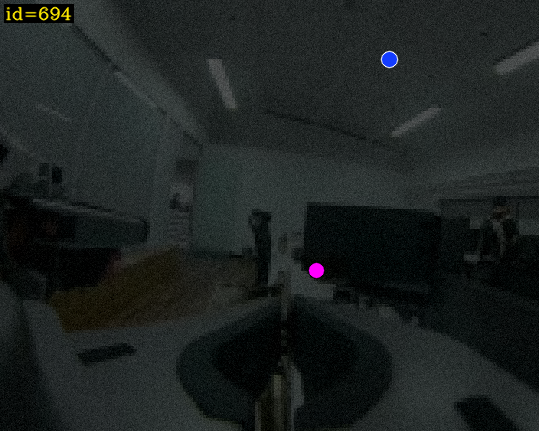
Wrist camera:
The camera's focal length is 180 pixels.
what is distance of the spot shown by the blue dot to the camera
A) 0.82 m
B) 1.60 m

B)

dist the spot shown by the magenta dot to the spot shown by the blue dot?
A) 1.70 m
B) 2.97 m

B)

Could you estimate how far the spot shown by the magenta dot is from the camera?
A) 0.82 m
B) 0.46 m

A)

